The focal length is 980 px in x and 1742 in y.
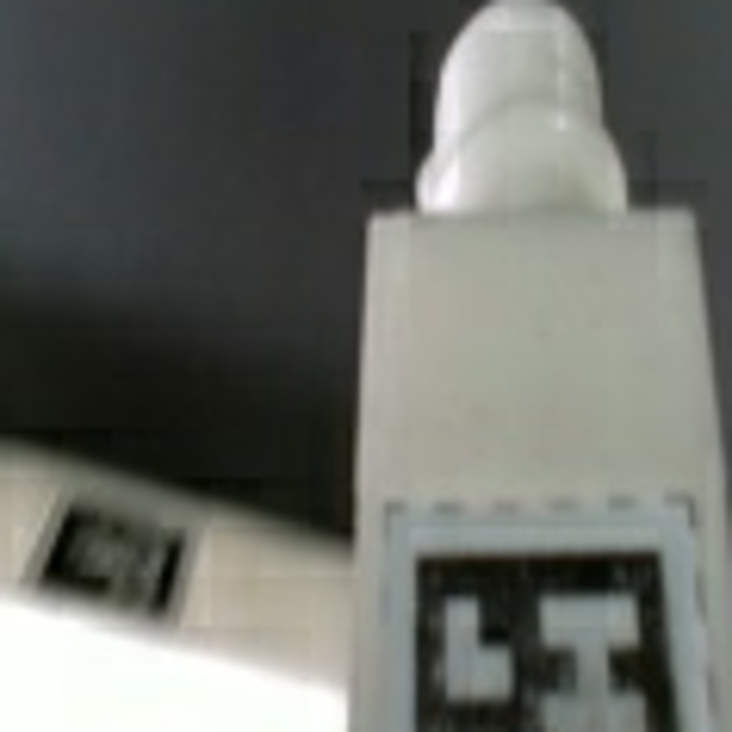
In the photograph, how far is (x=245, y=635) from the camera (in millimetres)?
163

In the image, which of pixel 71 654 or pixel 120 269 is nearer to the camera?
pixel 71 654

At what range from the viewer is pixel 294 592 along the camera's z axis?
17.4cm

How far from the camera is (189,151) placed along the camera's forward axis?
17.3 centimetres

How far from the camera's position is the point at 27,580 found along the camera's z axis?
16.0 cm

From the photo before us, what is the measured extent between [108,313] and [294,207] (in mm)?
34

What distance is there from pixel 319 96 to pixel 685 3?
64 mm

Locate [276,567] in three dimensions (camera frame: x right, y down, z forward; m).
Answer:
(-0.016, 0.020, 0.178)

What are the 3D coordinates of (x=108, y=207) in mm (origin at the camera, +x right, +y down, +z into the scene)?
(-44, -15, 176)

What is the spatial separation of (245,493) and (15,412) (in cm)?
4.1

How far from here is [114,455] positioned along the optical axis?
184 mm

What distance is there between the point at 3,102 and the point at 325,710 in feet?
0.26

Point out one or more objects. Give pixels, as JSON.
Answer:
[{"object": "leg", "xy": [542, 542]}]

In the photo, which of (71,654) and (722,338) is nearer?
(71,654)

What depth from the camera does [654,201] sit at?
0.570 ft

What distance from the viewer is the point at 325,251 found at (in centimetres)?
17.6

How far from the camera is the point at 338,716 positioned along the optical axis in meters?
0.16
